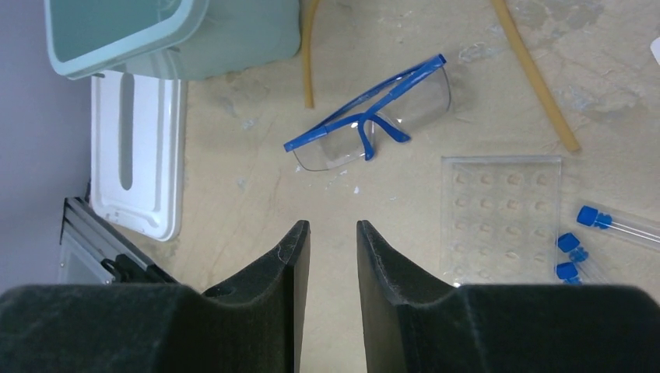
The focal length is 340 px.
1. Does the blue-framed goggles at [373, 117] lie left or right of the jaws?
right
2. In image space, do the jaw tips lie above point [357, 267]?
yes
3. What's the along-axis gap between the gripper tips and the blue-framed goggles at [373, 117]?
0.145 m
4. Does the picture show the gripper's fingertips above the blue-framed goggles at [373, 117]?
no
